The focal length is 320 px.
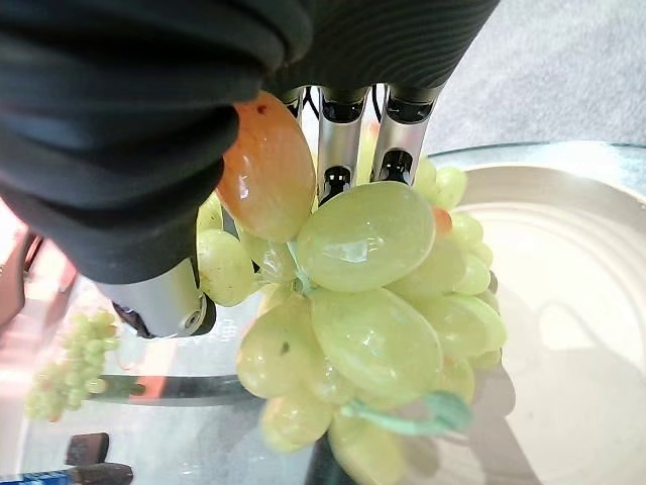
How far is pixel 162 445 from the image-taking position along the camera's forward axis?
13.28 inches

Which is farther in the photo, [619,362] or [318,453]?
[318,453]

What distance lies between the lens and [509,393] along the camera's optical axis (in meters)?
0.16

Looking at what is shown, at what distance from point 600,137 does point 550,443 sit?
172 millimetres

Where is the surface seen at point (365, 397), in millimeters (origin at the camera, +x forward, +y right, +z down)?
(100, 18, 43)

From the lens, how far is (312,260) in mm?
84

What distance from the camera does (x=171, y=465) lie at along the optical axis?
314 millimetres

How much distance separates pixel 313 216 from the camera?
86mm

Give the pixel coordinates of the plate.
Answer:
(575, 303)

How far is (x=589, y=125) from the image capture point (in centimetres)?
19.3

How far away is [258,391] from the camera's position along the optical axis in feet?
0.31

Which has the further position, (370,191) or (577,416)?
(577,416)

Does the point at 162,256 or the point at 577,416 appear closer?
the point at 162,256

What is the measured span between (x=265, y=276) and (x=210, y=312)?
2.2 cm

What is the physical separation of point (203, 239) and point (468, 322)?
0.305 feet

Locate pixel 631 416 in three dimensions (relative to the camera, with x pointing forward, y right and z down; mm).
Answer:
(126, 129, 63)

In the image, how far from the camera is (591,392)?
137 millimetres

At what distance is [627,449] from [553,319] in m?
0.06
